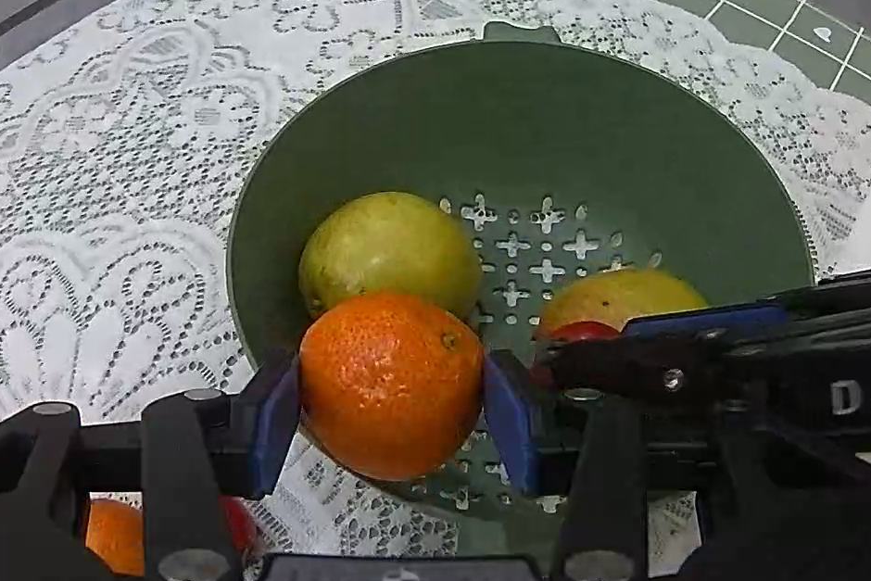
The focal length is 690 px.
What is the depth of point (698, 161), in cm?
26.5
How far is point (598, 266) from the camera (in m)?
0.307
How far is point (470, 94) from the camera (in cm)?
29.8
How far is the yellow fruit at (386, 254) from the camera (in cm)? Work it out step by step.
Actual size ≈ 6.5 cm
Edge pixels: (302, 254), (477, 254)
Apparent size = 477 − 302 = 175 px
Distance from the camera = focal length × actual size / apparent size = 690 × 6.5 / 175 = 25.6 cm
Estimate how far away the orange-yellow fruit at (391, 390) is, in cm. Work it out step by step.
Actual size ≈ 4.2 cm
Edge pixels: (391, 293), (391, 480)
Apparent size = 480 − 293 = 187 px
Distance from the camera = focal length × actual size / apparent size = 690 × 4.2 / 187 = 15.5 cm
